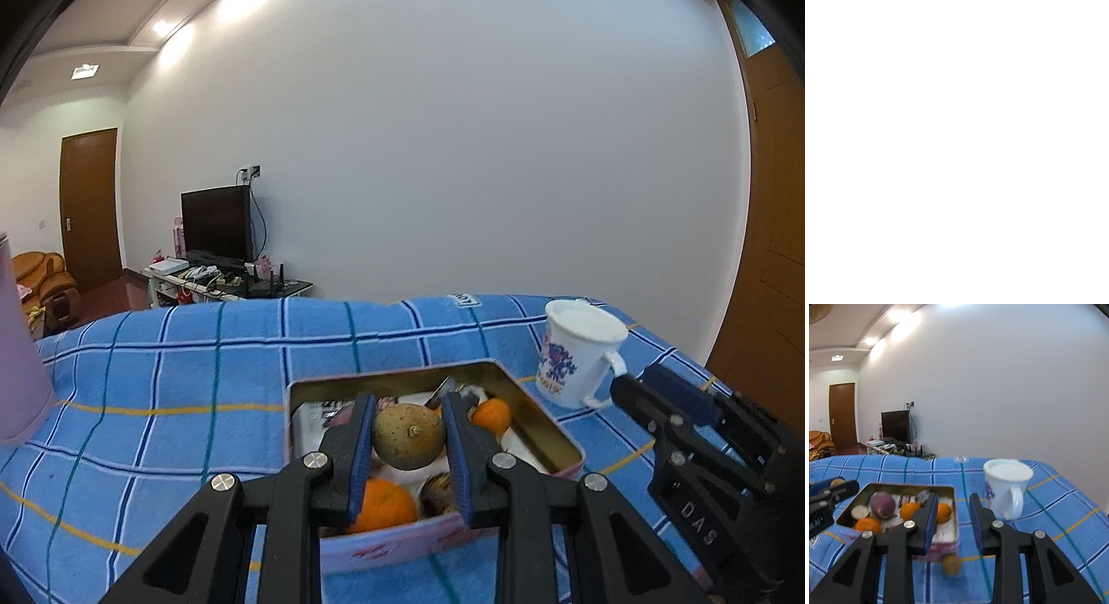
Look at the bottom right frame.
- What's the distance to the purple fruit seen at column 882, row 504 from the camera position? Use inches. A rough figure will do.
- Close to 8 in.
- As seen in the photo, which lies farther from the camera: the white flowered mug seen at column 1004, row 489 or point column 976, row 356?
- Looks like point column 976, row 356.
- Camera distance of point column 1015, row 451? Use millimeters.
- Around 1132 mm.
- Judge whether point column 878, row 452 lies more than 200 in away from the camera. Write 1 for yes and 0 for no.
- 0
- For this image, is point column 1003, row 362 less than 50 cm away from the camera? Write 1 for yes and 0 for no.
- 0
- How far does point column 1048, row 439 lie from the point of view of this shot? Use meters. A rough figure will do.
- The camera is 0.94 m from point column 1048, row 439.
